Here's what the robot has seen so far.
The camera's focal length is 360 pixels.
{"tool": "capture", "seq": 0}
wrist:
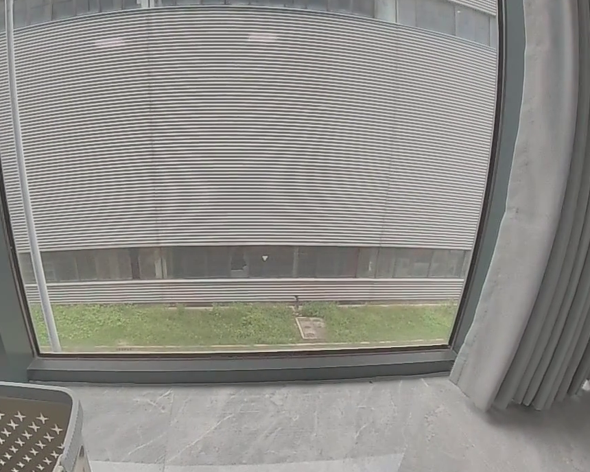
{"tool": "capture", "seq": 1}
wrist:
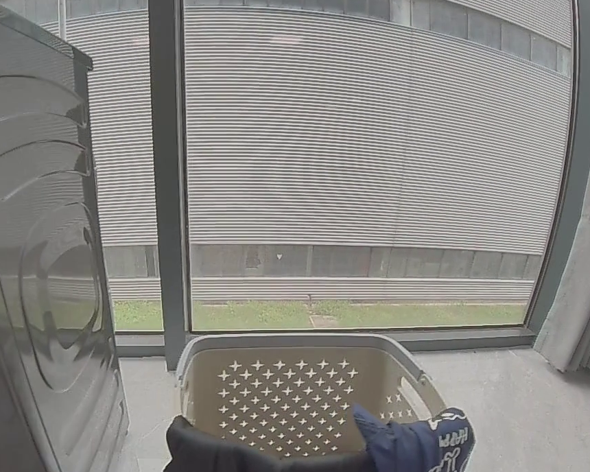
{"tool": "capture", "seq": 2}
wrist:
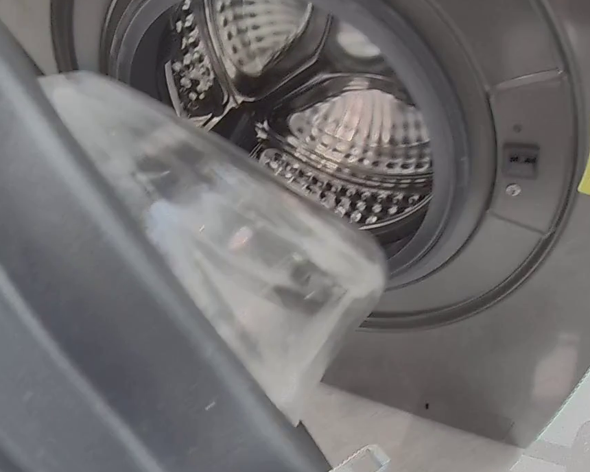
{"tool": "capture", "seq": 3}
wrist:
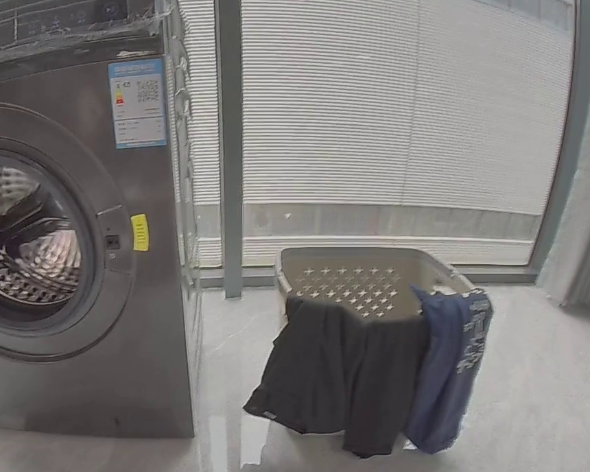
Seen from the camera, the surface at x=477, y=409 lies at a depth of 0.84 meters.
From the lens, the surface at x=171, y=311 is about 0.53 meters away.
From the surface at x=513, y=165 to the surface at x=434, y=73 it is 0.54 meters.
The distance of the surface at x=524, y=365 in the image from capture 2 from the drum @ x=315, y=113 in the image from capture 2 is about 0.46 meters.
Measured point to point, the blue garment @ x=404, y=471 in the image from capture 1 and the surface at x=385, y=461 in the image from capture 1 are 0.03 meters apart.
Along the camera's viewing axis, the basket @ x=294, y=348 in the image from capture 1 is 0.61 meters out.
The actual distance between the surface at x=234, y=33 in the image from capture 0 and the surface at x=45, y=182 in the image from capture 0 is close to 0.62 meters.
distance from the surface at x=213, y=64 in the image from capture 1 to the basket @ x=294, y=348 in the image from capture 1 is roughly 0.81 meters
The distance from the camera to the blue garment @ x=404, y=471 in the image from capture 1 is 0.36 meters.
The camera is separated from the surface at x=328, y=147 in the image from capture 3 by 1.32 meters.
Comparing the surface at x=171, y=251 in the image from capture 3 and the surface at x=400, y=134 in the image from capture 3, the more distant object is the surface at x=400, y=134 in the image from capture 3.
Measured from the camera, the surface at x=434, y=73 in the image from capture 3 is 1.30 meters away.
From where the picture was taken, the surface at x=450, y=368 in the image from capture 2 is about 0.39 meters away.
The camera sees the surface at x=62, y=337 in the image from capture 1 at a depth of 0.41 meters.
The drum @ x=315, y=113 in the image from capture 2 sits 0.60 meters from the camera.
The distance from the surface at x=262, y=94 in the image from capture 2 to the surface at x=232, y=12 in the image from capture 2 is 0.14 meters.
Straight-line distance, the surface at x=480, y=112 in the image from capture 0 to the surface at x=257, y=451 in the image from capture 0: 1.13 meters.
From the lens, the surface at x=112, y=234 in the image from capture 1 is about 1.00 meters away.
